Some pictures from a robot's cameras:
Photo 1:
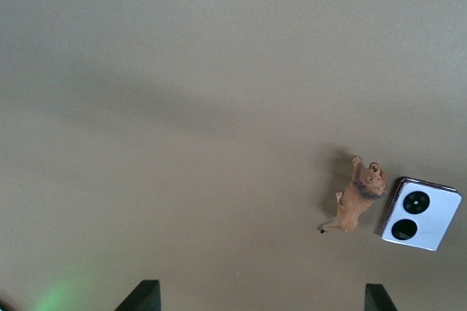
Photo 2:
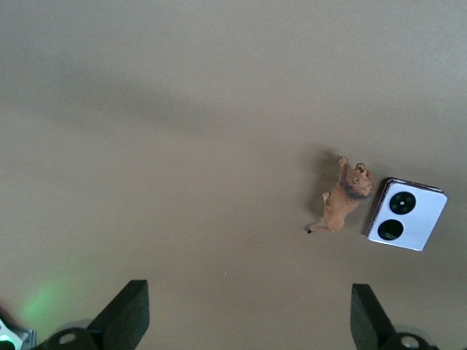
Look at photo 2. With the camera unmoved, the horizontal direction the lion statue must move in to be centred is left.
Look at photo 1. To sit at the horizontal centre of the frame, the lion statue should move left.
